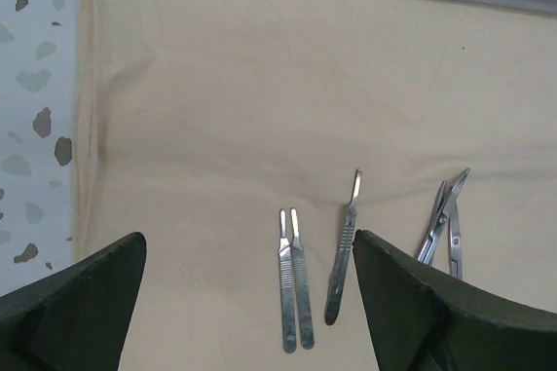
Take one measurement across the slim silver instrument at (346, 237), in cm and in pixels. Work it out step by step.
Actual size ≈ 13.3 cm
Edges: (328, 324), (360, 171)
Size in pixels = √((360 - 328)² + (324 - 171)²) = 156 px
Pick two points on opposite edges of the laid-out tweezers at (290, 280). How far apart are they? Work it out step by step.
Actual size ≈ 2.3 cm
Edges: (280, 281), (307, 279)
Size in pixels = √((307 - 280)² + (281 - 279)²) = 27 px
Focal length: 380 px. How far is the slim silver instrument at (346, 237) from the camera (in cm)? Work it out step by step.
Depth = focal length · actual size / size in pixels = 380 · 13.3 / 156 = 32.4 cm
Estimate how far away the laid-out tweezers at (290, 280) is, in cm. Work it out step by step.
Depth = focal length · actual size / size in pixels = 380 · 2.3 / 27 = 32.4 cm
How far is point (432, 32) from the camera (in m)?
0.294
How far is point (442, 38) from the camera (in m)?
0.296
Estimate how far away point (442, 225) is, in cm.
32.3
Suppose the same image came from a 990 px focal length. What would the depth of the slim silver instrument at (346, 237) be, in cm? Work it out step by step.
Depth = focal length · actual size / size in pixels = 990 · 13.3 / 156 = 84.4 cm
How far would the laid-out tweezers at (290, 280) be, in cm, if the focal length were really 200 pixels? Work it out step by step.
Depth = focal length · actual size / size in pixels = 200 · 2.3 / 27 = 17.0 cm
